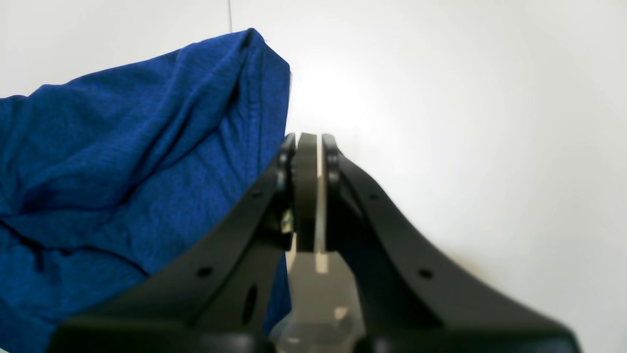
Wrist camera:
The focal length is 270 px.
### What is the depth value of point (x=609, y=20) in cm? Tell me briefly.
15.2 cm, roughly.

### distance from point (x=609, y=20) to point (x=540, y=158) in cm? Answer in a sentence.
I'd say 9.0 cm.

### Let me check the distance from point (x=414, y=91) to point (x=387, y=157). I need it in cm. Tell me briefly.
Around 4.2 cm.

